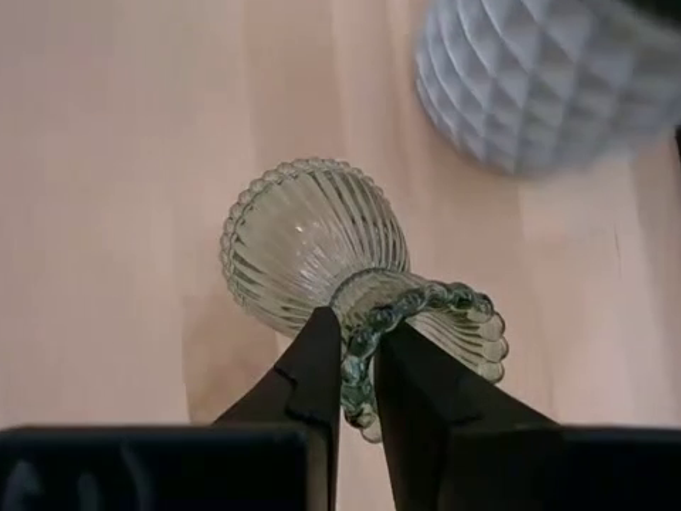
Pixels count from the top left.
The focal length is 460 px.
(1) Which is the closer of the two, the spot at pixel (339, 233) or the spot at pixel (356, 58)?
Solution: the spot at pixel (339, 233)
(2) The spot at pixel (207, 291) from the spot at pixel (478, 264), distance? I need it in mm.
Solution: 143 mm
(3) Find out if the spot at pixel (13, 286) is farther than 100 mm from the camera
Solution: yes
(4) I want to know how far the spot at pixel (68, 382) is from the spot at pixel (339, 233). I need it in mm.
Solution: 170 mm
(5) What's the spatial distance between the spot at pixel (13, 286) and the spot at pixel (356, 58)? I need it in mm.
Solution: 214 mm
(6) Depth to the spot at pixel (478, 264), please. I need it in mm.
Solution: 250 mm
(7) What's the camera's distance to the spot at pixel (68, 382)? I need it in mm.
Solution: 218 mm
